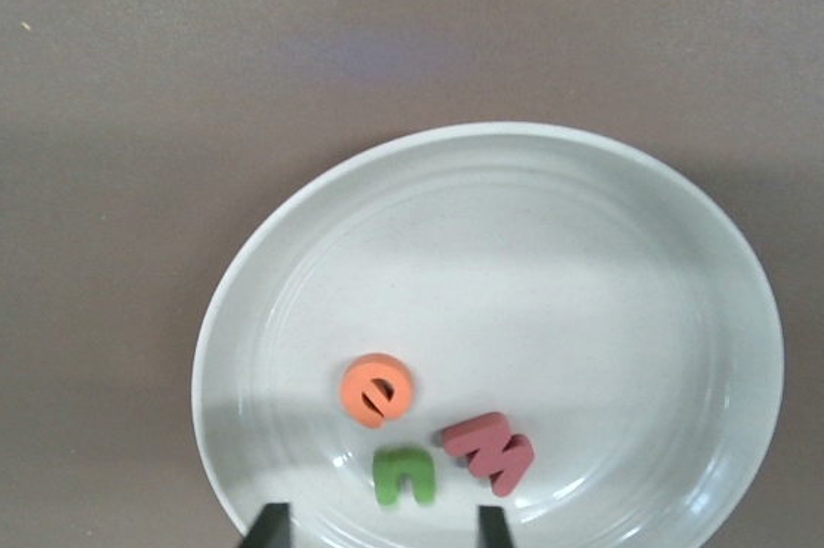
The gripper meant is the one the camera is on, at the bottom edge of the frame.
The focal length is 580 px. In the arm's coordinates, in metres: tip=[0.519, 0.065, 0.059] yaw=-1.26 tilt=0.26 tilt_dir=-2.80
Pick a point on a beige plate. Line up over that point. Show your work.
Beige plate: at (489, 372)
Going straight down, the gripper lands at: (392, 428)
Gap right in the image ≈ 0.036 m
Gap up in the image ≈ 0.023 m
Image right, in the arm's axes = (cos(yaw), sin(yaw)) = (cos(-1.26), sin(-1.26)) = (0.306, -0.952)
Image up, in the arm's axes = (-sin(yaw), cos(yaw)) = (0.952, 0.306)
Move = gap right × image right + gap up × image up = 0.036 × (0.306, -0.952) + 0.023 × (0.952, 0.306) = (0.033, -0.027) m
Target = tip + move = (0.519, 0.065) + (0.033, -0.027) = (0.552, 0.038) m
Length of the move = √(0.033² + (-0.027)²) = 0.043 m
Lined up before moving (within 0.02 m)? 0.043 ≥ 0.02, so no
